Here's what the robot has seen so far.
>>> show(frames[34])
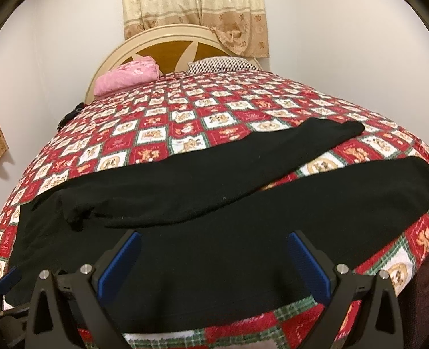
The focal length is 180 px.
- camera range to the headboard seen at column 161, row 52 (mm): 1091
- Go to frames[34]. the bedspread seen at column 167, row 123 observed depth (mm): 415
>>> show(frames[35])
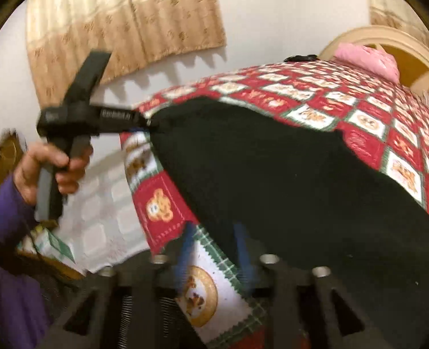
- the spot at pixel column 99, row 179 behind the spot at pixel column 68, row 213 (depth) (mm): 235
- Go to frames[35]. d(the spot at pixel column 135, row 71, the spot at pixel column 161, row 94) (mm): 868
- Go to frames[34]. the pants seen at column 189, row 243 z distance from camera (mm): 172
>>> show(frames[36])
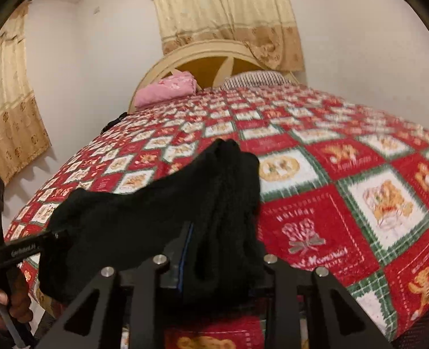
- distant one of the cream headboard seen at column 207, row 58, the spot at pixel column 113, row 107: spot at pixel column 113, row 107
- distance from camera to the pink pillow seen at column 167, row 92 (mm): 1332
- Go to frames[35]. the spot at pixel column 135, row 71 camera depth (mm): 1029
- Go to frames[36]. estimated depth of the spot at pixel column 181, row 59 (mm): 1489
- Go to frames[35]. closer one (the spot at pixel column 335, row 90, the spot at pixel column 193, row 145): spot at pixel column 193, row 145
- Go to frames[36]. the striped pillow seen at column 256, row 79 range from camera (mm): 1304
